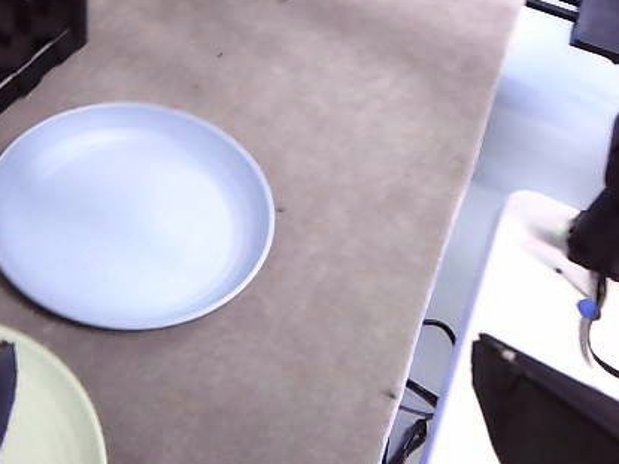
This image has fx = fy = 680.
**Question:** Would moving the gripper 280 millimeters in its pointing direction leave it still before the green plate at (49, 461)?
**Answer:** no

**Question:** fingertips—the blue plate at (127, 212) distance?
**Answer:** around 375 millimeters

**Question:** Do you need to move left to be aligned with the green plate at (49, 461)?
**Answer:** yes

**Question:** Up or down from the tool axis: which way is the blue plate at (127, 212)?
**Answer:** down

